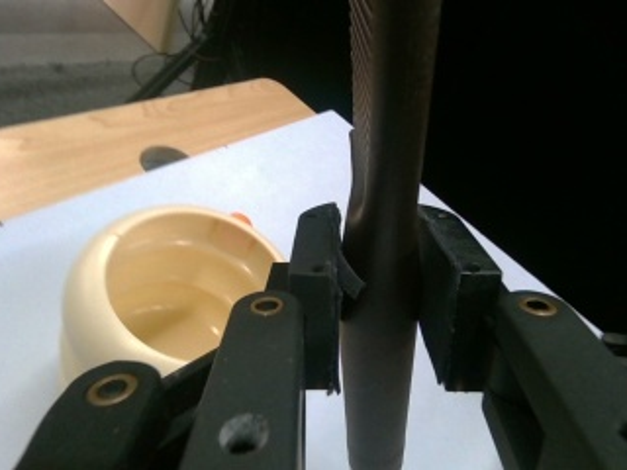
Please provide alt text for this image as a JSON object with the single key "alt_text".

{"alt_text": "A black gripper holds a dark, upright rod-like object beside a rounded cream container on a white surface."}

Give the depth of pixel (557, 355) relative to the camera. Use m.

That's 0.059 m.

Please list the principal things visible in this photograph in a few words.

Black gripper, dark rod-like object, cream rounded container, white surface, light wooden surface, cables

0.5 m: is the bowl at (159, 284) farther than that from the camera? Return a boolean.

False

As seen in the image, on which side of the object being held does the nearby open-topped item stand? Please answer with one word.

Left

